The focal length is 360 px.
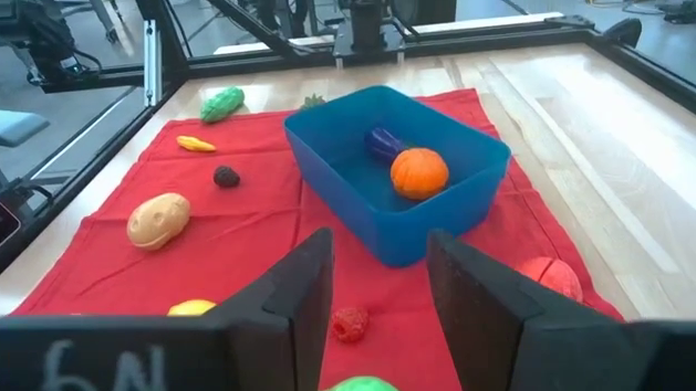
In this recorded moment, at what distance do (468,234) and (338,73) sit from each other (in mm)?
425

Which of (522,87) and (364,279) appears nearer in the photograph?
(364,279)

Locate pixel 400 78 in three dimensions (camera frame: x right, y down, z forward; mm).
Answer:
(84, -189, 582)

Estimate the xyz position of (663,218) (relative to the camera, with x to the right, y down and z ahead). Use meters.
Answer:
(0.264, 0.019, 0.300)

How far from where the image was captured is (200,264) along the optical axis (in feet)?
1.016

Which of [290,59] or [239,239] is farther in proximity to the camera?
[290,59]

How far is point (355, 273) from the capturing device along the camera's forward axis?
0.935 feet

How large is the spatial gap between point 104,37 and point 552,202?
14.616 ft

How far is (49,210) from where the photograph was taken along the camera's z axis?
391mm

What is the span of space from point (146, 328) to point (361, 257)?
267 mm

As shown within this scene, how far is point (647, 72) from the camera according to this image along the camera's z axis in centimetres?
48.7

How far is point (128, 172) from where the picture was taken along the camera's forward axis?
441 mm

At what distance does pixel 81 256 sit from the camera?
1.087 feet

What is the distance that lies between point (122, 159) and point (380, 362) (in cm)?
43.2

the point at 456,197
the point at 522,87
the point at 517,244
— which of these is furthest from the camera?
the point at 522,87

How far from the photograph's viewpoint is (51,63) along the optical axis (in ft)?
2.203

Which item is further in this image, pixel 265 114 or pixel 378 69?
pixel 378 69

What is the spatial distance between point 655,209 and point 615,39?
0.400 metres

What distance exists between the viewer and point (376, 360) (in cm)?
22.9

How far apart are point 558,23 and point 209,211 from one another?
68.3 cm

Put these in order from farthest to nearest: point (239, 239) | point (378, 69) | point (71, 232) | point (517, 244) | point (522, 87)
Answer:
point (378, 69) → point (522, 87) → point (71, 232) → point (239, 239) → point (517, 244)

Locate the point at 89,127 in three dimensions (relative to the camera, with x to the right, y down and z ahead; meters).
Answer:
(-1.830, -0.481, 2.498)

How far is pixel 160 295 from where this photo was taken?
287mm
